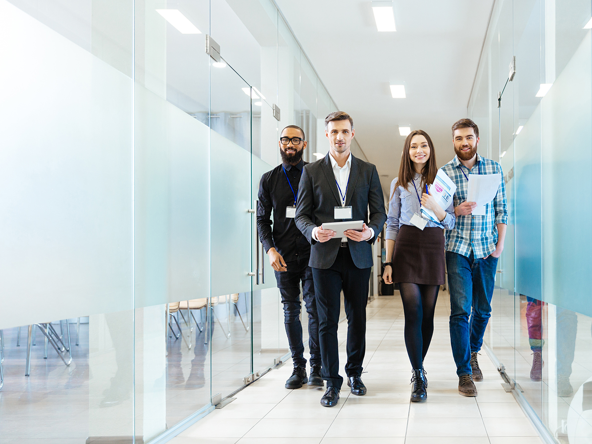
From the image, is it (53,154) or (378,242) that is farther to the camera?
(378,242)

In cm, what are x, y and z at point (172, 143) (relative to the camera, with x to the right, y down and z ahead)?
(-60, -38, 266)

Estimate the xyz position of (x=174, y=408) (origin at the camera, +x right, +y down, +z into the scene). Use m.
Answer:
(-0.57, 0.88, 2.59)

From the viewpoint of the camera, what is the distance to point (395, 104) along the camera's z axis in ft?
29.8

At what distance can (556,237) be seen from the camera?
216cm

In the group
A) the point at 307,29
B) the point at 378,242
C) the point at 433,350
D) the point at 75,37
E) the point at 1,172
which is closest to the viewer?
the point at 1,172

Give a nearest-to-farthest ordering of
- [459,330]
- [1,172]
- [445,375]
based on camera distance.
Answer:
[1,172]
[459,330]
[445,375]

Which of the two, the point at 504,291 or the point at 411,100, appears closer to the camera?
the point at 504,291

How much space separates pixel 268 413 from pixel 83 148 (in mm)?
1731

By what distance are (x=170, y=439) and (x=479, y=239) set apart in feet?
6.61

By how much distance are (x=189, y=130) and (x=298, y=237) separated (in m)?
1.08

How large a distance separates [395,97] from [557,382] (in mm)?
6975

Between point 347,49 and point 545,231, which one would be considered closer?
point 545,231

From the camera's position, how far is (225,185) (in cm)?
344

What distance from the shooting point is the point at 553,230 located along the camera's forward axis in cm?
222

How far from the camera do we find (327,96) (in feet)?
27.9

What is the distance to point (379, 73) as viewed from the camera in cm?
748

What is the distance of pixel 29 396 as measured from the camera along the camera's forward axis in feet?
4.69

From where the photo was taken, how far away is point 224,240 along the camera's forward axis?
342 cm

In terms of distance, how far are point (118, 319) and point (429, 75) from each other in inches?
256

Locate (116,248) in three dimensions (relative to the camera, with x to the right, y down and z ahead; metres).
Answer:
(-0.69, 0.10, 2.11)

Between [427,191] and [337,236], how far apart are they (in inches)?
24.9

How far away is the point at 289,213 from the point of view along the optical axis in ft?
11.7
